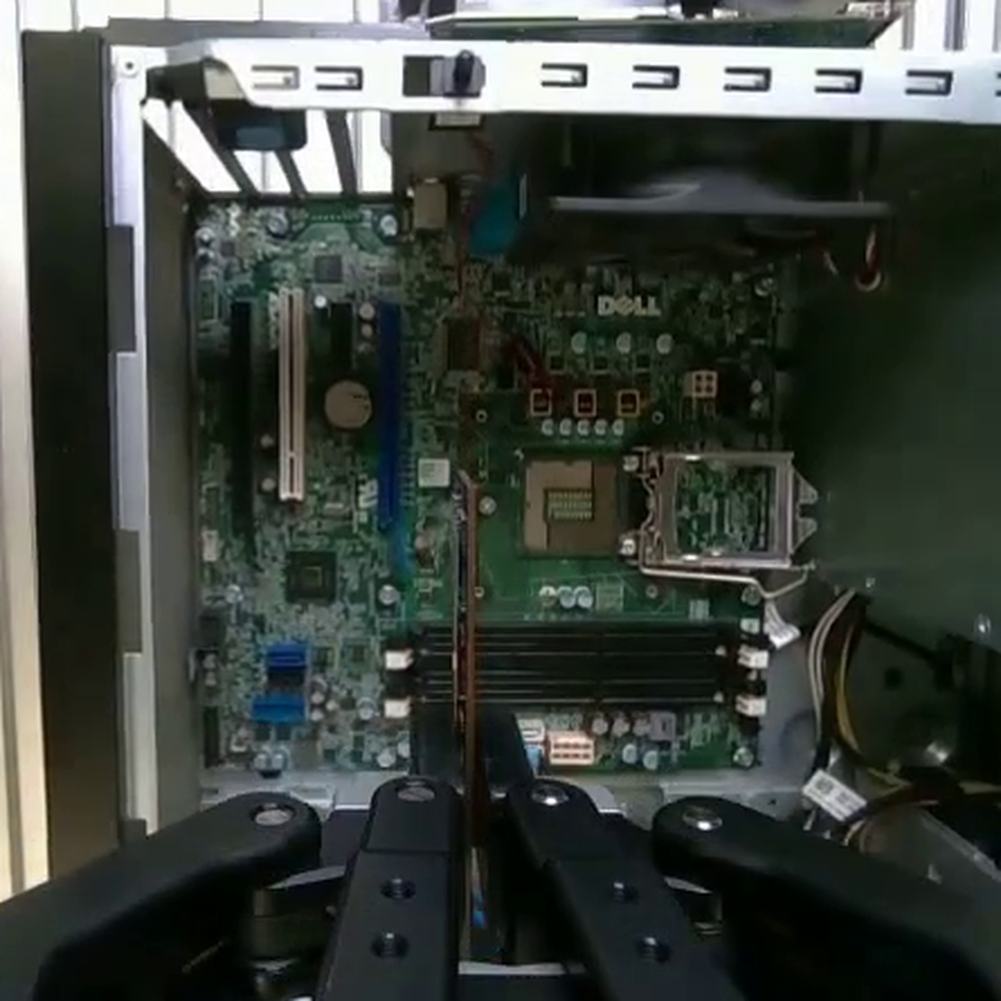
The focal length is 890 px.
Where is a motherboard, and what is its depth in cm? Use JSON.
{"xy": [376, 365], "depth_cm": 36.8}
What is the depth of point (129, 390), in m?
0.22
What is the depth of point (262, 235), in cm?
36.5
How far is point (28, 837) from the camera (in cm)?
40.6
